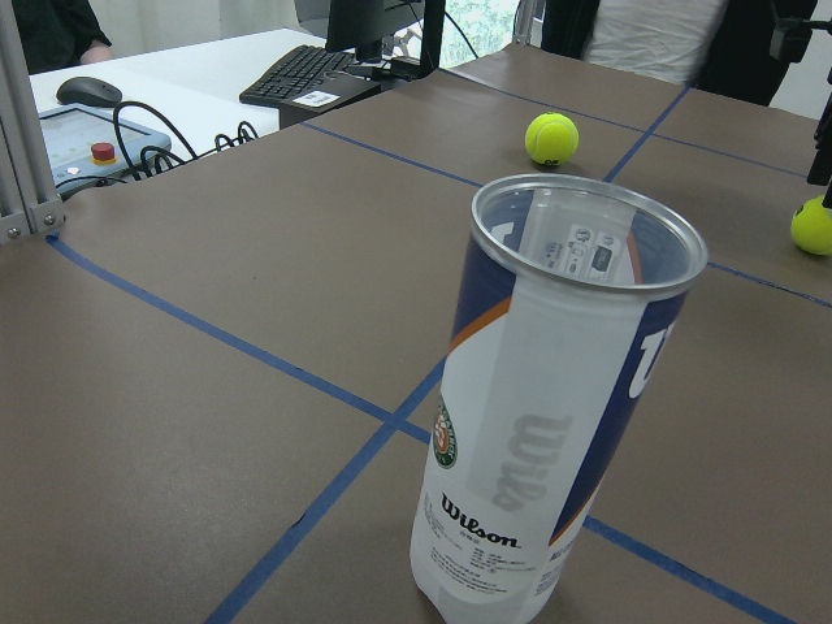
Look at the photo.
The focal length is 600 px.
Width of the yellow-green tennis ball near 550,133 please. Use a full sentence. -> A gripper closing on the yellow-green tennis ball near 550,133 needs an opening of about 6.7 centimeters.
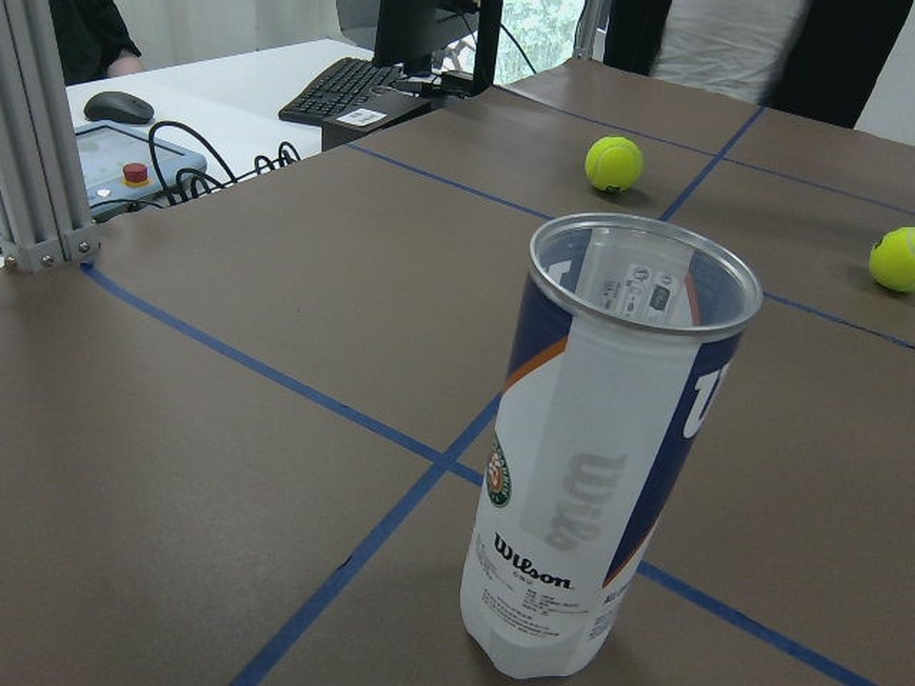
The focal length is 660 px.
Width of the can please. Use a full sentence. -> A gripper closing on the can needs an opening of about 6.9 centimeters.
